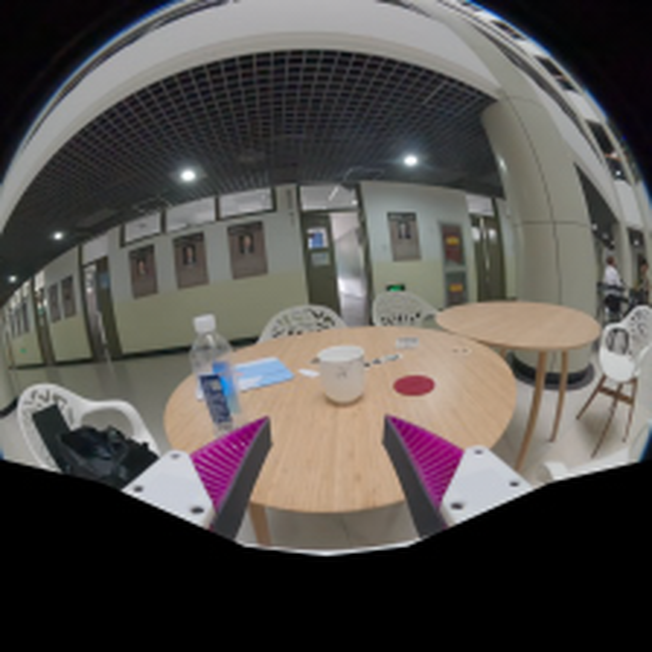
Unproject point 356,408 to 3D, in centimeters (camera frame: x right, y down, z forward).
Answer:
(5.7, 16.0, 46.6)

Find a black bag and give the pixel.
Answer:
[94,446]

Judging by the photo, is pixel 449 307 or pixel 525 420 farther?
pixel 449 307

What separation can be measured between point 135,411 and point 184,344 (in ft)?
12.314

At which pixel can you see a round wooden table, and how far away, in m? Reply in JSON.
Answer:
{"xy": [327, 438], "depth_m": 0.384}

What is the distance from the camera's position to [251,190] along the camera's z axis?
370.4 cm

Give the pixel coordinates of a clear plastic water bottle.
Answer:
(213, 374)

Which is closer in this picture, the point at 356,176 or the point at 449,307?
the point at 356,176

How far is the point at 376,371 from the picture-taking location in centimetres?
63.1

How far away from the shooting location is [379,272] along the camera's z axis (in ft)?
14.818

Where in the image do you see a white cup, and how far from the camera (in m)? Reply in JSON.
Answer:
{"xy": [344, 374], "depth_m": 0.461}

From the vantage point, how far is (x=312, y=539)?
815mm

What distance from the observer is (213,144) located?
1.940 metres

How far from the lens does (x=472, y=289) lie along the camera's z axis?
500.0cm

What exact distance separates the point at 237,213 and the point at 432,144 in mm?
3225

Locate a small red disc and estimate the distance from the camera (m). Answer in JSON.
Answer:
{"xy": [414, 382], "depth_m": 0.535}

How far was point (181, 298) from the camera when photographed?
3.931 meters

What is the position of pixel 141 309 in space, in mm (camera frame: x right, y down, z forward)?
(-3440, -279, 3798)

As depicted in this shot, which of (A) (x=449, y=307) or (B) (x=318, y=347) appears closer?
(B) (x=318, y=347)

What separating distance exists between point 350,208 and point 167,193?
3.128 metres

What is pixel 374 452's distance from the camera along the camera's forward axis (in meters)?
0.334

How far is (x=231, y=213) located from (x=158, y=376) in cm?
286.0
